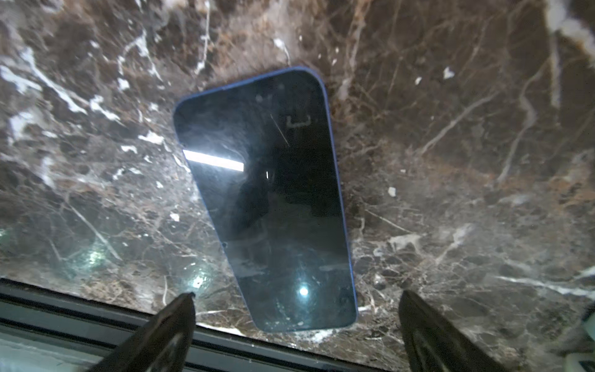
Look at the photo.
[request] Estimate the camera's range to the table at 451,161. In centimetres, please. A rough figure will do.
[reply] approx. 10 cm
[request] Guess how far pixel 443,185 is from the lens. In centimetres, please. A rough figure will do.
[reply] approx. 11 cm
[request] Could you estimate how far pixel 92,358 is from the camera? In centimetres, please. A rough figure will do.
[reply] approx. 17 cm
[request] Tell me how far it is between the blue phone at 267,193 and the table at 451,161. In centimetres, please. A rough figure will do.
[reply] approx. 9 cm
[request] How far back from the lens is the blue phone at 267,193? In centimetres, please. A rough figure will do.
[reply] approx. 11 cm
[request] Depth reading at pixel 265,153? In centimetres, please. A rough figure will do.
[reply] approx. 10 cm
[request] When you look at this picture and think about how far things are from the camera, which would you say is nearer, pixel 75,347 or pixel 307,121?
[reply] pixel 307,121
[request] Pixel 443,185 is how far from pixel 75,347? In centimetres, please. A rough figure will do.
[reply] approx. 29 cm
